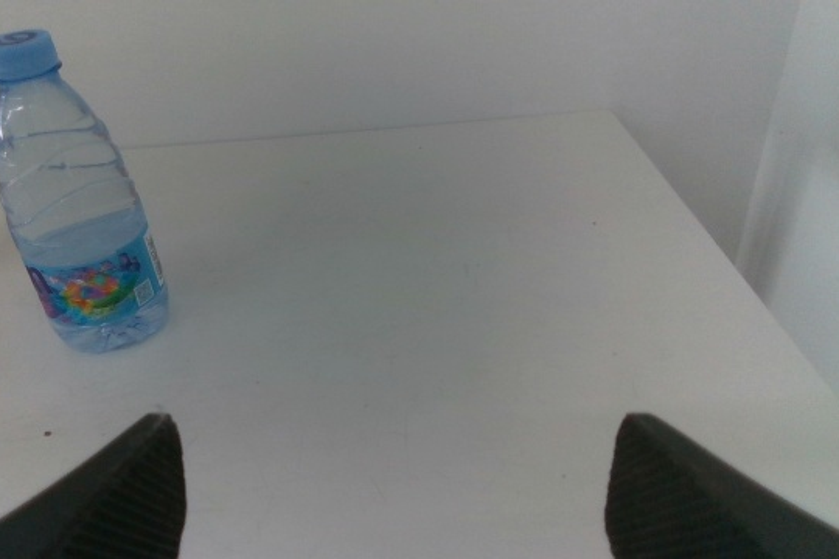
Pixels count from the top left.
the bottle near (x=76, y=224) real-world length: 16.2 cm
